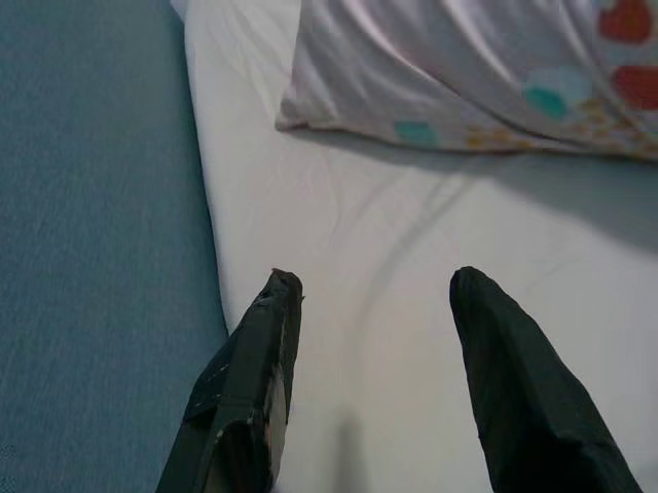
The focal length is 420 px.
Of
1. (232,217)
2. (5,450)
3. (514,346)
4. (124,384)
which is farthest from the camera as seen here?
(232,217)

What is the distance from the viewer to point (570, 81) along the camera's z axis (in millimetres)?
257

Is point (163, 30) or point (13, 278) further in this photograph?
point (163, 30)

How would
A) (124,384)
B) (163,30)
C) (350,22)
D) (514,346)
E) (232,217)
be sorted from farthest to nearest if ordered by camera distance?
(163,30) → (232,217) → (350,22) → (124,384) → (514,346)

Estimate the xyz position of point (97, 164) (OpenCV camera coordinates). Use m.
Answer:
(-0.154, -0.054, 0.269)

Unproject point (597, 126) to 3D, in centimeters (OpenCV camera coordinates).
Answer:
(17.1, -7.9, 27.1)

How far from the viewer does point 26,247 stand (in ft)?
0.629

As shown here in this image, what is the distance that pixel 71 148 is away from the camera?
253 mm

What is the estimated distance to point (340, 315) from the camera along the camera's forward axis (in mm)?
269

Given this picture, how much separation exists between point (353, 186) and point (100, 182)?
0.176m

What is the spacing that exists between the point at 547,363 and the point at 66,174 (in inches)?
10.27

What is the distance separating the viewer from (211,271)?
34.9 centimetres

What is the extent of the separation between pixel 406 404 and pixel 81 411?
156 millimetres

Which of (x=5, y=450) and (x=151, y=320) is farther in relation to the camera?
(x=151, y=320)

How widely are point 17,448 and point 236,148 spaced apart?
0.307 metres

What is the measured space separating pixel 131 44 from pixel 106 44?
6.5 cm

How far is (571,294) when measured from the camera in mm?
230

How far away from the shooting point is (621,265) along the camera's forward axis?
0.229 m

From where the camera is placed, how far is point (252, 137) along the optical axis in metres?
0.408

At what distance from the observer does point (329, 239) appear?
1.009ft

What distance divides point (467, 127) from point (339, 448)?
0.767ft

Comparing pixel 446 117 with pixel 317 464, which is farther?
pixel 446 117

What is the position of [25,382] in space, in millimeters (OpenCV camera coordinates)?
(-122, 53, 164)
